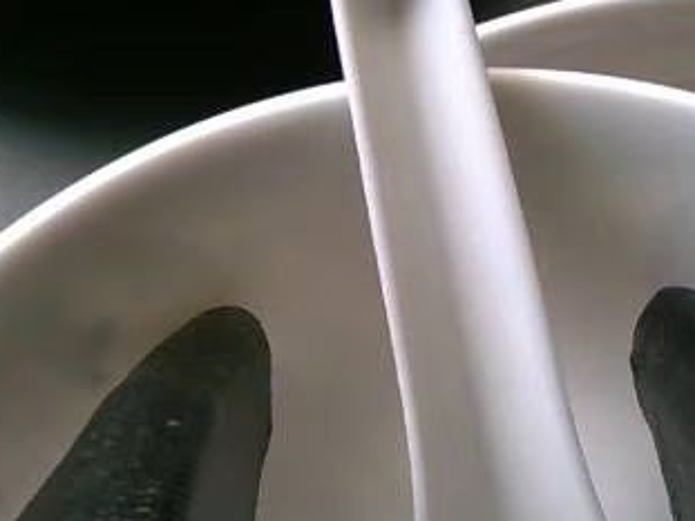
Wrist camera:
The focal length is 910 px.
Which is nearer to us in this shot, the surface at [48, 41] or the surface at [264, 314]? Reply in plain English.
The surface at [264, 314].

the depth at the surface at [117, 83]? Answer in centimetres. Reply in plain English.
The camera is 15.9 centimeters from the surface at [117, 83].

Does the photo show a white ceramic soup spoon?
yes

